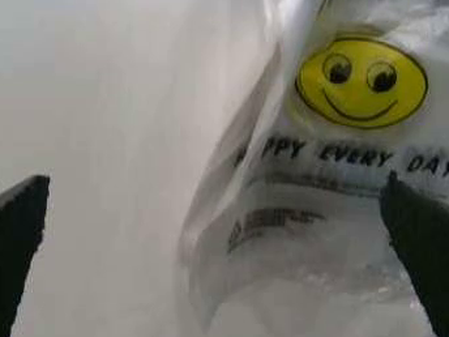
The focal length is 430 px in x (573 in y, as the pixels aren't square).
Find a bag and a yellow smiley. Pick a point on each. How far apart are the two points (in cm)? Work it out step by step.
Bag: at (433, 69), depth ≈ 35.7 cm
Yellow smiley: at (364, 84), depth ≈ 36.7 cm
Difference in the image plane ≈ 5.4 cm
Depth difference = 36.7 - 35.7 = 1.0 cm
Straight-line distance = √(difference in the image plane² + depth difference²) = √(5.4² + 1.0²) = 5.5 cm
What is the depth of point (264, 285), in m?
0.505
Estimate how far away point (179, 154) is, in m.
0.410
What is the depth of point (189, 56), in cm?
37.1
